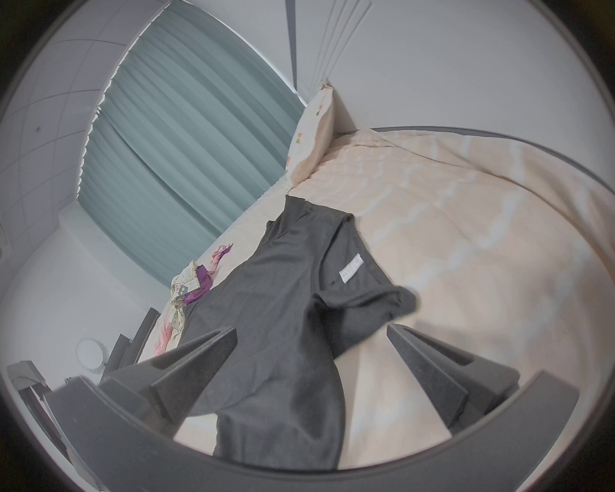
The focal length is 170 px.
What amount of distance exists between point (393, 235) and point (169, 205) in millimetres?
2194

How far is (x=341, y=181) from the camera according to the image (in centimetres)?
38.2

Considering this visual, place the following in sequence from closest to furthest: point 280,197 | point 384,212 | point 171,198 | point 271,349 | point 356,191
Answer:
point 271,349 → point 384,212 → point 356,191 → point 280,197 → point 171,198

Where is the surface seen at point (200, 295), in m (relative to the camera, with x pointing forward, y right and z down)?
(0.512, -0.372, 0.174)

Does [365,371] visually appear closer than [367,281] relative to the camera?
Yes

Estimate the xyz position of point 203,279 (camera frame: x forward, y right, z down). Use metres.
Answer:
(0.546, -0.381, 0.120)

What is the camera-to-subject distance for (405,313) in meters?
0.106

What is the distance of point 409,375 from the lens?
0.255 ft

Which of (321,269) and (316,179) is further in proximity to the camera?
(316,179)

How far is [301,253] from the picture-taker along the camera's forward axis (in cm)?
26.5

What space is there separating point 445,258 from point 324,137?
23.96 inches

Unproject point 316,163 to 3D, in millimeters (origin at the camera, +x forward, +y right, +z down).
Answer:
(607, 40, -324)

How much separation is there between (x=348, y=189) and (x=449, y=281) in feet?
0.887

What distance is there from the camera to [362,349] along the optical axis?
0.360 ft

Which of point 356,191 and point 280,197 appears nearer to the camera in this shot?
point 356,191

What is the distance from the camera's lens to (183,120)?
1116mm

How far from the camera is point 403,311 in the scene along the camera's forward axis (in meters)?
0.107

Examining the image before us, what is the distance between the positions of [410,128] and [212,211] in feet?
6.276

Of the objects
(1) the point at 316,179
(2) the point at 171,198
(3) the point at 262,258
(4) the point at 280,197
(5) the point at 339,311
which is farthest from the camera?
(2) the point at 171,198

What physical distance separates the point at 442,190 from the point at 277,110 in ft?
5.361

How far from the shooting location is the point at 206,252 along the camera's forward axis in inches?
57.05

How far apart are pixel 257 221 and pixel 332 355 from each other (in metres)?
0.649

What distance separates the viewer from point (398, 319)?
0.110 meters
